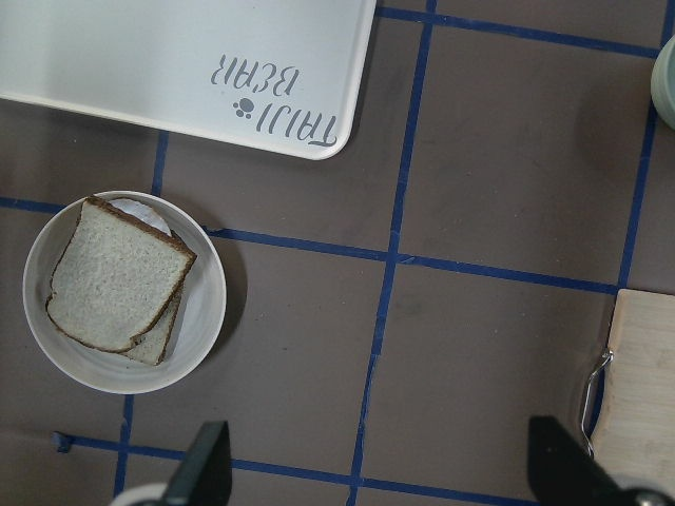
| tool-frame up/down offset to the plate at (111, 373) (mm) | down by 100 |
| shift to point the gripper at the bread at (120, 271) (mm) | left by 217, then up by 8 |
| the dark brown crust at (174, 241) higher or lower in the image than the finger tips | higher |
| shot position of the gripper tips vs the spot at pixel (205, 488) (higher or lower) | higher |
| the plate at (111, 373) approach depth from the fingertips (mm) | 323 |
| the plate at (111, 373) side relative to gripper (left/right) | left |
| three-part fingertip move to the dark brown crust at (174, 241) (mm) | left by 166, then up by 35, then forward by 301 |
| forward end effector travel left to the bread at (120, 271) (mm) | 299 |
